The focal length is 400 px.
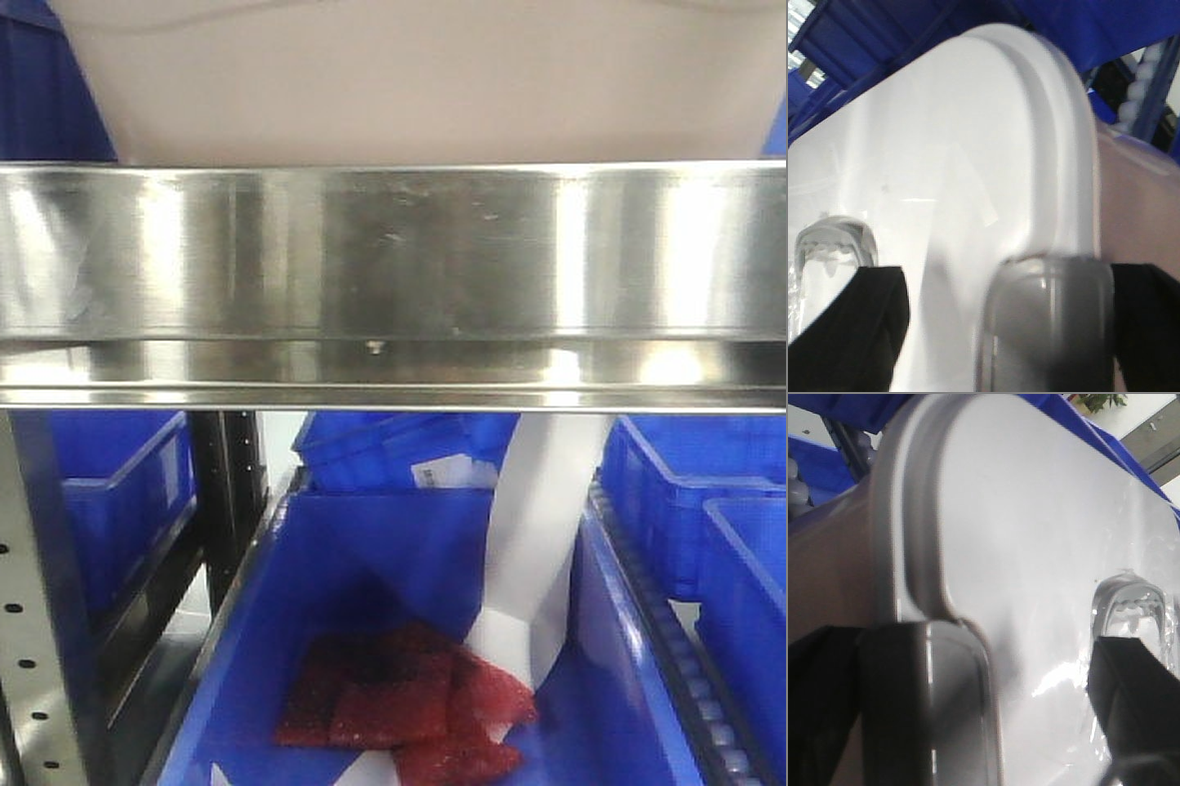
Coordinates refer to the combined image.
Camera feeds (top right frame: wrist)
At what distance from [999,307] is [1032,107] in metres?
0.061

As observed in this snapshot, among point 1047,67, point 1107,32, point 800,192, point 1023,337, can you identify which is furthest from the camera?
point 1107,32

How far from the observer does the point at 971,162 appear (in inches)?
5.53

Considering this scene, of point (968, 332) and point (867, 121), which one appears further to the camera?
point (867, 121)

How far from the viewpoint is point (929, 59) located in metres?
0.175

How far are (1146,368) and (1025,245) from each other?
4.4 centimetres

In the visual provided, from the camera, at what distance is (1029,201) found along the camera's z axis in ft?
0.388

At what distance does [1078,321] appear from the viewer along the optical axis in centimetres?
10.0

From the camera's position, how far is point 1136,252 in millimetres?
141

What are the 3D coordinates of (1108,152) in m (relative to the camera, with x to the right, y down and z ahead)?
(0.041, -0.014, 0.132)

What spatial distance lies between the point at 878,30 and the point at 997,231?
2.636 ft

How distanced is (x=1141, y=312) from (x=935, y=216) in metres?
0.082

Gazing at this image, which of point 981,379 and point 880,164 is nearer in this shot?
point 981,379

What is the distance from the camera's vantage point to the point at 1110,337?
3.98 inches

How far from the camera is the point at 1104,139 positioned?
13.1 centimetres

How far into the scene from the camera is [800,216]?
25.7cm

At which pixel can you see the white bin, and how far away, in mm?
[942, 147], 156 mm

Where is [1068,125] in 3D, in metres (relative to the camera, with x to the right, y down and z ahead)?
(0.026, -0.022, 0.122)
